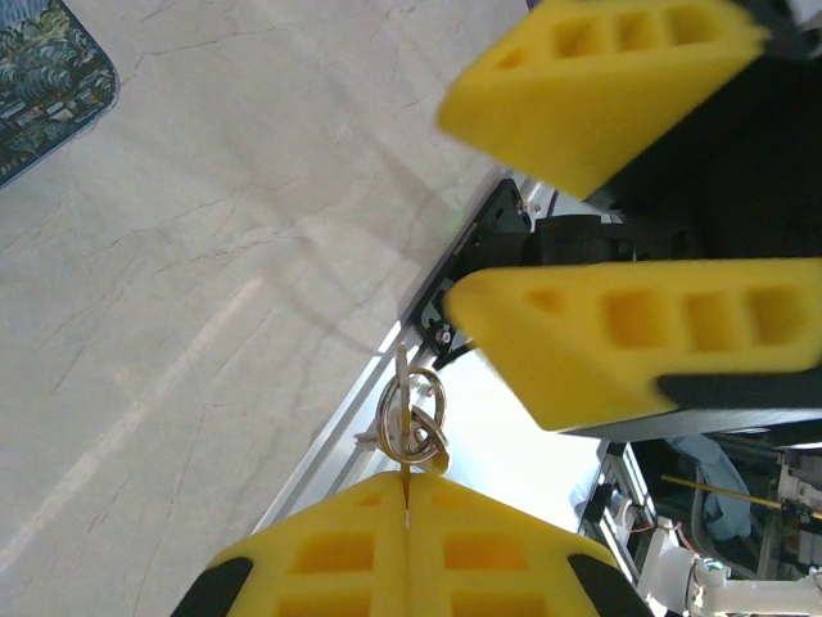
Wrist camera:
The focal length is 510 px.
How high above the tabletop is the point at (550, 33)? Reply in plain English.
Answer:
The point at (550, 33) is 23.9 centimeters above the tabletop.
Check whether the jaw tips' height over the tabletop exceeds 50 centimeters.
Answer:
no
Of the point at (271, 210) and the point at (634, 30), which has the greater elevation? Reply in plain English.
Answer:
The one that's higher is the point at (634, 30).
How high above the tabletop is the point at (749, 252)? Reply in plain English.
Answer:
The point at (749, 252) is 26.8 centimeters above the tabletop.
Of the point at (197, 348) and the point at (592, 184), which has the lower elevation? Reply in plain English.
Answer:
Of the point at (197, 348) and the point at (592, 184), the point at (197, 348) is lower.
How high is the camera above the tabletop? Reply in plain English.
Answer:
The camera is 29.2 centimeters above the tabletop.
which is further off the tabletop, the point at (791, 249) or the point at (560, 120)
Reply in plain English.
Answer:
Of the point at (791, 249) and the point at (560, 120), the point at (791, 249) is higher.
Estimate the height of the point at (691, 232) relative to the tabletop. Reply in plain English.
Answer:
Relative to the tabletop, the height of the point at (691, 232) is 25.3 centimeters.
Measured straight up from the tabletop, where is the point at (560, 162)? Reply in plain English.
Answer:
Measured up from the tabletop, the point at (560, 162) is at 23.1 centimeters.
